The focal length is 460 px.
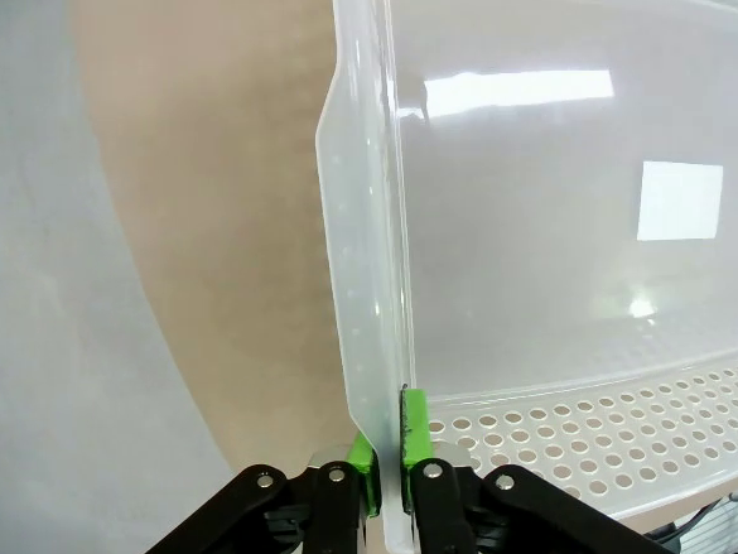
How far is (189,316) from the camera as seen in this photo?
19.1cm

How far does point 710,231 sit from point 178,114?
25.8 cm

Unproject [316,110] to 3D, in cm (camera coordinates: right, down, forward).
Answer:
(-2.0, -6.2, 16.1)

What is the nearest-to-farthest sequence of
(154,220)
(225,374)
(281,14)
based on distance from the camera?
(281,14), (154,220), (225,374)

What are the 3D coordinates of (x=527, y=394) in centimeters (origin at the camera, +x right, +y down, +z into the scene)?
(8.0, 5.9, 21.7)

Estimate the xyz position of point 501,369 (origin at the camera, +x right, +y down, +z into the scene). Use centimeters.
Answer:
(6.5, 4.5, 21.4)

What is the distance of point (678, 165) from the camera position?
179 millimetres

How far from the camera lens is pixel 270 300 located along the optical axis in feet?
0.617

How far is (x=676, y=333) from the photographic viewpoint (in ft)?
0.699

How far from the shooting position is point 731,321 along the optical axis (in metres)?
0.212

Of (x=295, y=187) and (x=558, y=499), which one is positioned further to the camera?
(x=295, y=187)

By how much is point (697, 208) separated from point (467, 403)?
0.506 feet

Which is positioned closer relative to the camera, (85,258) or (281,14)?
(281,14)

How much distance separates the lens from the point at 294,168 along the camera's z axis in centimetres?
16.9

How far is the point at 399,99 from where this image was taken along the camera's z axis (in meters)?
0.169

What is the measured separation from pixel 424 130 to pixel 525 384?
0.134 meters

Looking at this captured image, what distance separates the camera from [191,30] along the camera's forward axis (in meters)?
0.149

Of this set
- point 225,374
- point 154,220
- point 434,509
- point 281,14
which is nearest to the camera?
point 434,509

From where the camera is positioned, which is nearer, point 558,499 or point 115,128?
point 558,499

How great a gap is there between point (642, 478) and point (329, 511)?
0.149 m

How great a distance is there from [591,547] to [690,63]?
0.208 m

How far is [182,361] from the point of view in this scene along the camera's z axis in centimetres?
19.8

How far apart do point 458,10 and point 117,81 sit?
13.9 cm
